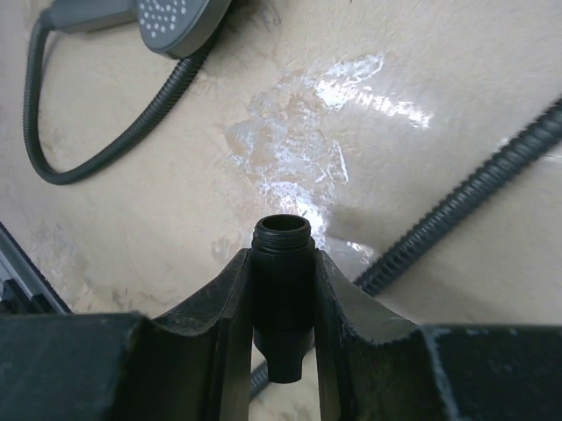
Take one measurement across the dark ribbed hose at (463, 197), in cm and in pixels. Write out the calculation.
Actual size ≈ 1.2 cm
Edge pixels: (455, 188), (474, 209)
Apparent size = √((474 − 455)² + (209 − 188)²) = 28 px
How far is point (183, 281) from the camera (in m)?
0.28
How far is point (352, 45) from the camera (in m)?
0.18
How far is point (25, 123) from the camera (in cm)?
41.1
